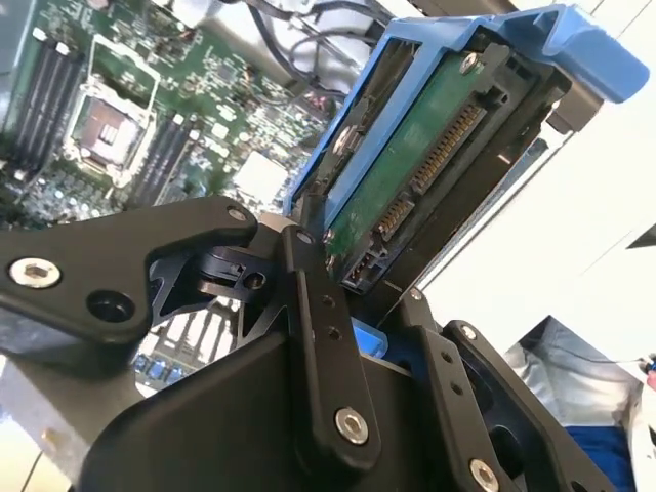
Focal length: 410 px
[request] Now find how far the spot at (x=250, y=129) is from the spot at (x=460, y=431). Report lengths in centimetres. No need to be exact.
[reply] ~40 centimeters
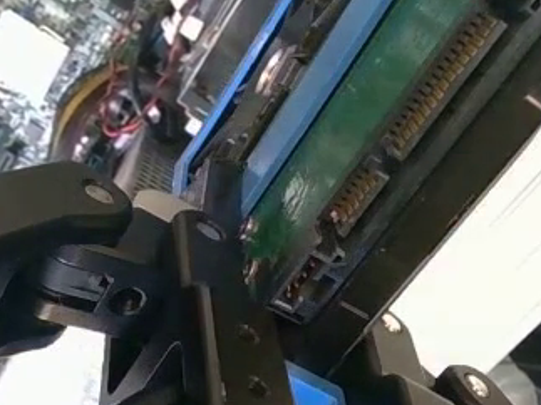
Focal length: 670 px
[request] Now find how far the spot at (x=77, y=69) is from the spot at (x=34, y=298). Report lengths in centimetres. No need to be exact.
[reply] ~36 centimeters
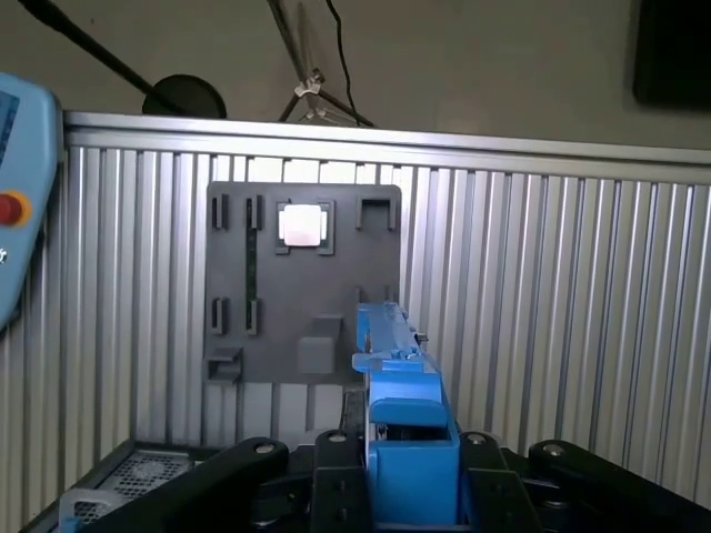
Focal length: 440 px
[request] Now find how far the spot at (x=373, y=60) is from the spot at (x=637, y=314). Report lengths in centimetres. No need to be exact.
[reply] ~104 centimeters
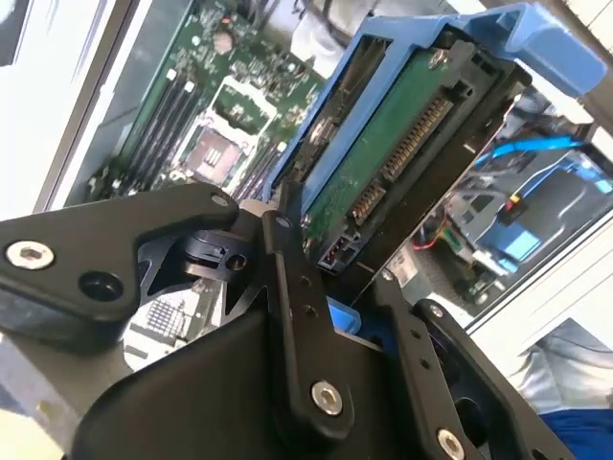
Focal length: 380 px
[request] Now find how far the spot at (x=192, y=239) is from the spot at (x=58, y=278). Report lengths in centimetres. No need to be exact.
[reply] ~4 centimeters
